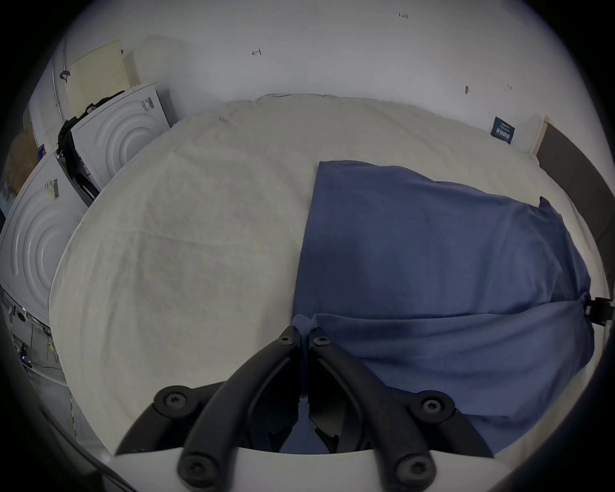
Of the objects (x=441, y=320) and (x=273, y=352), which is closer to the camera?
(x=273, y=352)

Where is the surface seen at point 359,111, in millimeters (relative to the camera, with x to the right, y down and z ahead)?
(141, -369, 393)

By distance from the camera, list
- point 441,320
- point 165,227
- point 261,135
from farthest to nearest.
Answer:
point 261,135, point 165,227, point 441,320

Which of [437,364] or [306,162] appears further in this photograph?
[306,162]

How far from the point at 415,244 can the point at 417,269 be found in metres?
0.024

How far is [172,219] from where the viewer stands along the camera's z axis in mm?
185

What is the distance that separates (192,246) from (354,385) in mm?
178

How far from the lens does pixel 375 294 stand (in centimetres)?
12.5

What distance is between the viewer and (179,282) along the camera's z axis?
0.139 metres

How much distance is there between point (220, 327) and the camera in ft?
0.384

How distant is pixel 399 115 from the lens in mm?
393

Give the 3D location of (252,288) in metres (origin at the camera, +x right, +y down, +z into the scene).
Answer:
(-0.042, 0.032, 0.133)

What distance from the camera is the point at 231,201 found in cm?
18.8

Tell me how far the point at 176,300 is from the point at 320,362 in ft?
0.447

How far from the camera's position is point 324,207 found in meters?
0.172

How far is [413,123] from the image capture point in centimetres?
35.2

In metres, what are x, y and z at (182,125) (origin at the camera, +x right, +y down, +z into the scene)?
(-0.531, -0.517, 0.535)

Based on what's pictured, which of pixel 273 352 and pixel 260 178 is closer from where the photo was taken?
pixel 273 352

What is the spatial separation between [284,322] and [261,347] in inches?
0.93

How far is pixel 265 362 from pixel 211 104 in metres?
1.192

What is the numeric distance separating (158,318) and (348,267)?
17.5 cm

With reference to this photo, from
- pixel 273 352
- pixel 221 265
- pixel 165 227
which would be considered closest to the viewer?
pixel 273 352

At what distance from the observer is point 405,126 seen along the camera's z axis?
0.325m
